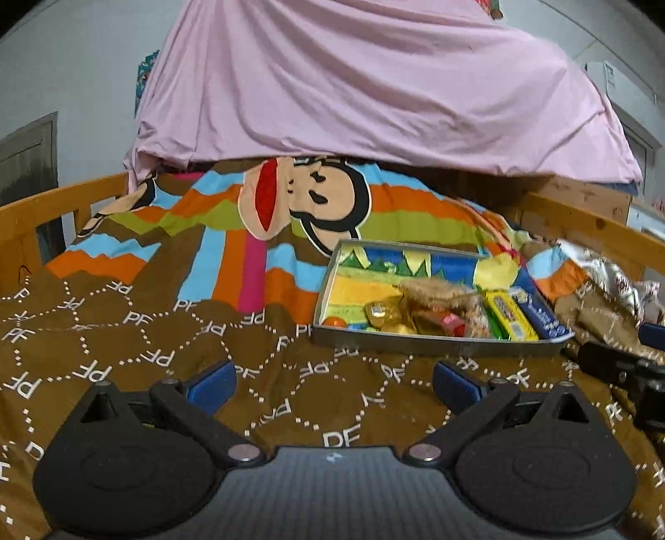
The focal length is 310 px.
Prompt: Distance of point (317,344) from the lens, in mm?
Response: 373 mm

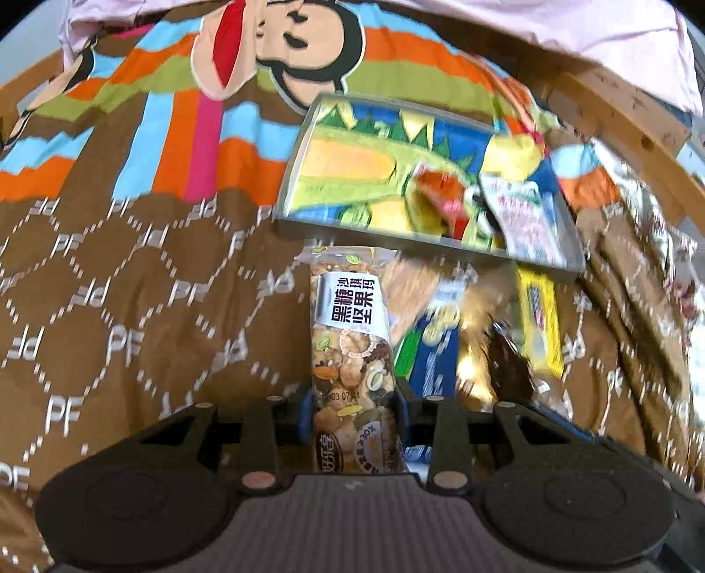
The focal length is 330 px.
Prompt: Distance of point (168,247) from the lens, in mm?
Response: 249 mm

